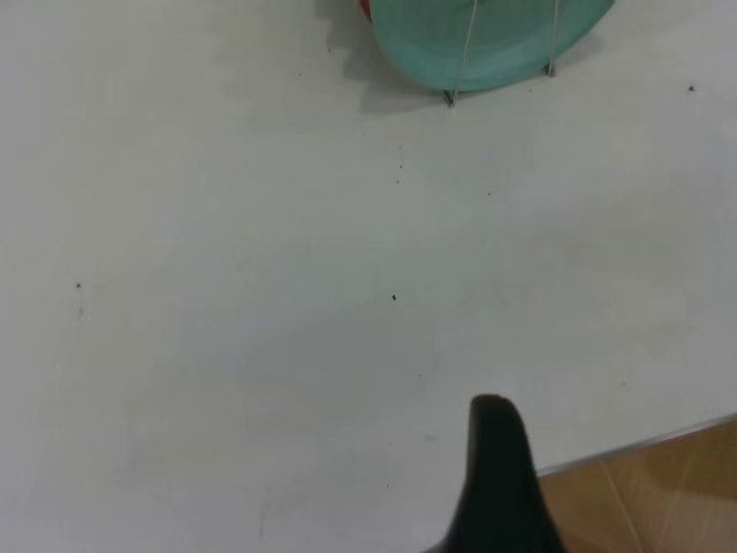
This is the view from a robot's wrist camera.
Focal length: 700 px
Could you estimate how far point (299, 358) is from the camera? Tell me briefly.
449 mm.
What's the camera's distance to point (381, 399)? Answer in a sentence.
It's 434 mm away.
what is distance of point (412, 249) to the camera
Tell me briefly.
Close to 484 mm.
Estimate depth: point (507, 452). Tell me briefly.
104 mm or so.
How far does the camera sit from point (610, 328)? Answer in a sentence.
It's 450 mm away.
